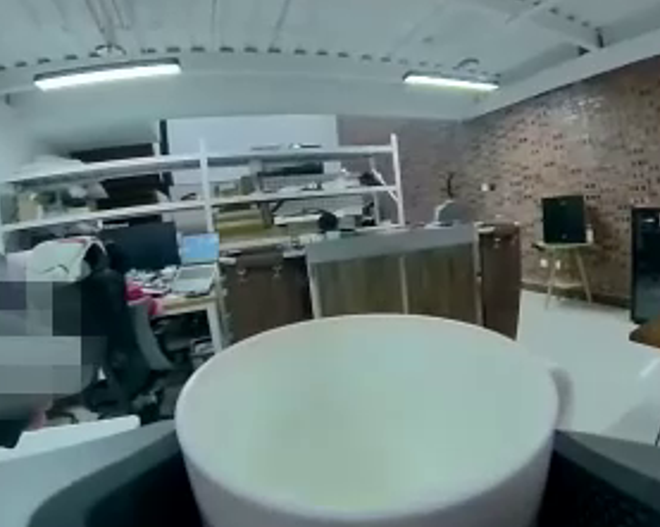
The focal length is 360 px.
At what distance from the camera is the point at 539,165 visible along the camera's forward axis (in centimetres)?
375.7

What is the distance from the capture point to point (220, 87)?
3.618m

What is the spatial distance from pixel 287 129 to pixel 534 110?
4.053 m

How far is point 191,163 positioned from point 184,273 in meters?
1.190

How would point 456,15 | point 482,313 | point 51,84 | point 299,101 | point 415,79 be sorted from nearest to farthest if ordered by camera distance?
1. point 482,313
2. point 51,84
3. point 456,15
4. point 415,79
5. point 299,101

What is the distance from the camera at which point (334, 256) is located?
131.6 cm

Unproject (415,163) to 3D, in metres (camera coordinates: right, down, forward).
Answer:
(1.554, -1.842, 6.334)

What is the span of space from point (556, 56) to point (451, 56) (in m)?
1.236

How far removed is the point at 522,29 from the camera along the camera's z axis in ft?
9.346

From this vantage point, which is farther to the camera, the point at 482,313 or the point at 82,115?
the point at 82,115

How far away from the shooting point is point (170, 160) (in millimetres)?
3000

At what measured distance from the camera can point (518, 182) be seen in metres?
4.130

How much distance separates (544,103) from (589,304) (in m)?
2.357

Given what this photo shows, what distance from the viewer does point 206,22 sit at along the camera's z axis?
8.475 ft

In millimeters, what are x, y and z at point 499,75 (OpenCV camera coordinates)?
(2183, -2478, 4058)

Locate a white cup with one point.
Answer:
[368,482]

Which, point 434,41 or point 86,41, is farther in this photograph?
point 434,41

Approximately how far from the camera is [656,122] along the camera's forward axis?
2345 millimetres
